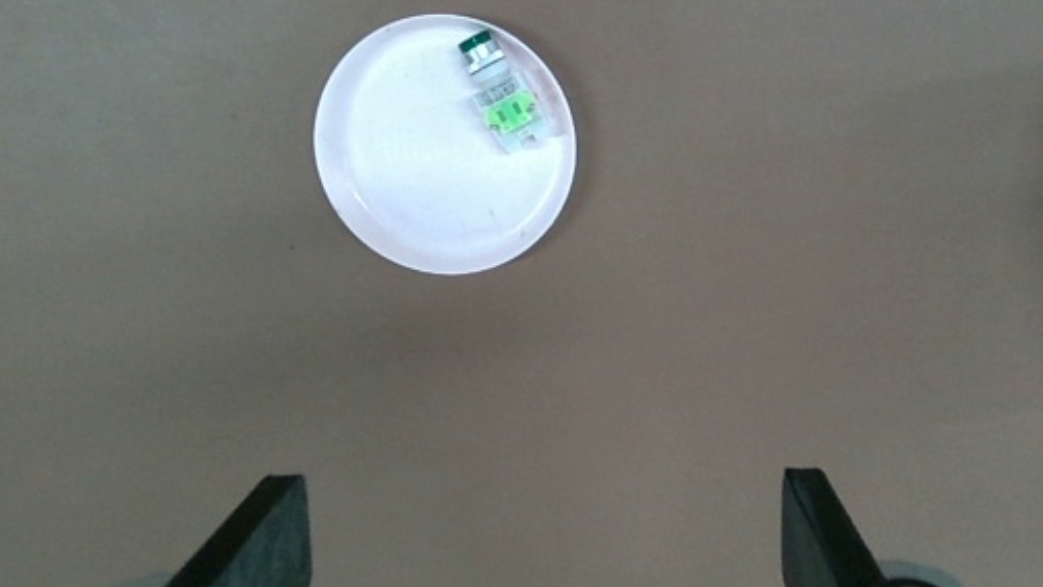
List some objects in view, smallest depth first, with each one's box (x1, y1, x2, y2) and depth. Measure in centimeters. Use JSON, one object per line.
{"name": "small clear bottle", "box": [458, 29, 549, 153], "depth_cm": 54.3}
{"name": "white plate", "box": [313, 15, 576, 274], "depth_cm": 58.2}

